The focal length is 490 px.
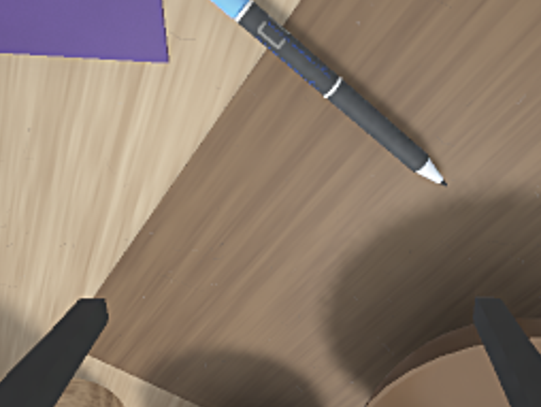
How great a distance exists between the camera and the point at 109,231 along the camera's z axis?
27.1cm

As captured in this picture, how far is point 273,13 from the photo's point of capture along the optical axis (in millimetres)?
194

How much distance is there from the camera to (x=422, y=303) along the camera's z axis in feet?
0.891

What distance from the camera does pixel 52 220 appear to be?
27.2cm

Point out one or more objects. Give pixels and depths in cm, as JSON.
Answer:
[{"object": "pen", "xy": [320, 77], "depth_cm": 19.5}]
